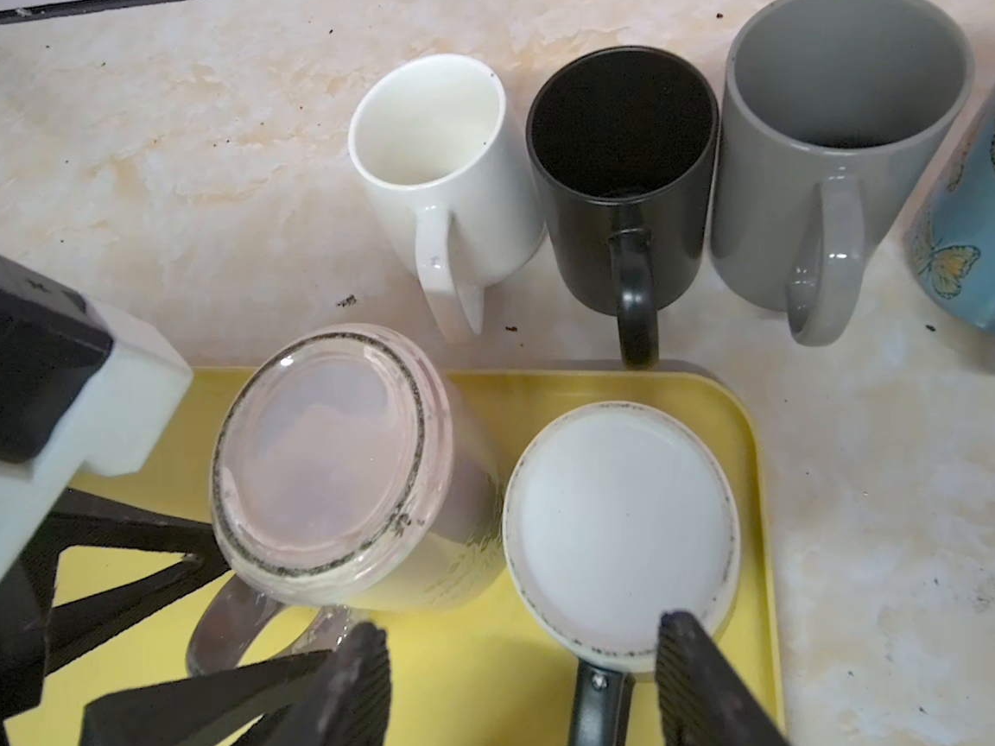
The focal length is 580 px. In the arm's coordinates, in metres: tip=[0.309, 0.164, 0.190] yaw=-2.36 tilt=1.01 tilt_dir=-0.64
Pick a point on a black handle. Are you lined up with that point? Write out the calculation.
Black handle: at (598, 740)
Spot straight below the gripper: (576, 657)
Error right in the image: about -0.001 m
Error up in the image: about -0.021 m
Image right, in the arm's axes = (cos(yaw), sin(yaw)) = (cos(-2.36), sin(-2.36)) = (-0.710, -0.704)
Image up, in the arm's axes = (-sin(yaw), cos(yaw)) = (0.704, -0.710)
Move = error right * image right + error up * image up = -0.001 * (-0.710, -0.704) + (-0.021) * (0.704, -0.710) = (-0.014, 0.016) m
Target = tip + move = (0.309, 0.164) + (-0.014, 0.016) = (0.295, 0.180) m
Distance to move = sqrt((-0.014)^2 + 0.016^2) = 0.021 m
Lined up (within 0.02 m)? 0.021 >= 0.02, so no
